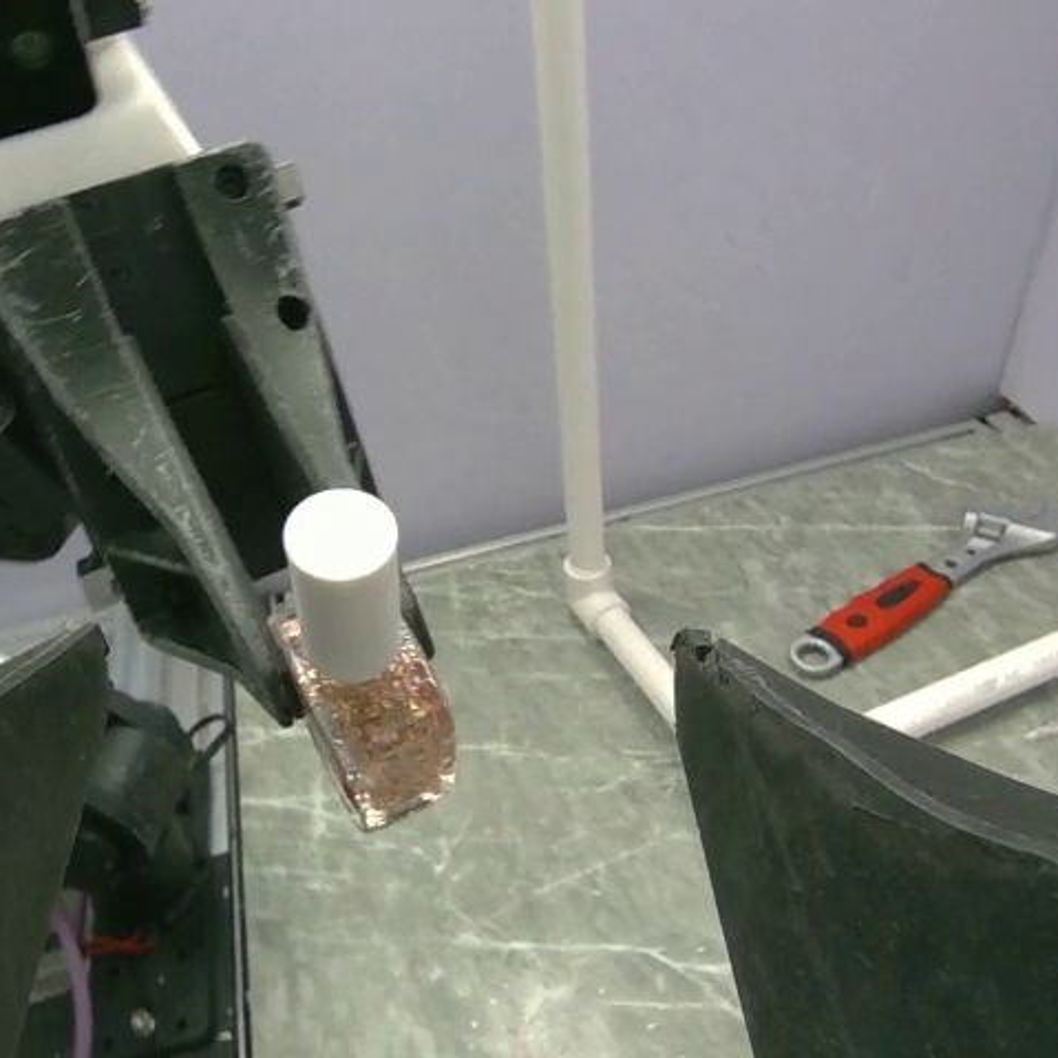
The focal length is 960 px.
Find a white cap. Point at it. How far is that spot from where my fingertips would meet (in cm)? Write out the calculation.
Where the fingertips would meet: at (382, 646), depth ≈ 14.9 cm
White cap: at (341, 524), depth ≈ 14.1 cm
Ahead = object depth - fingertip depth = 14.1 - 14.9 = -0.8 cm
Right of the fingertips ≈ -0.6 cm
Down from the fingertips ≈ -1.9 cm
Total distance = √(ahead² + right² + down²) = √((-0.8)² + (-0.6)² + (-1.9)²) = 2.1 cm
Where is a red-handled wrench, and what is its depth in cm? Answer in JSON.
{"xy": [873, 619], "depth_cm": 64.4}
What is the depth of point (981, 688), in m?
0.57
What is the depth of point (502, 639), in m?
0.71
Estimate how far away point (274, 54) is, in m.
0.59
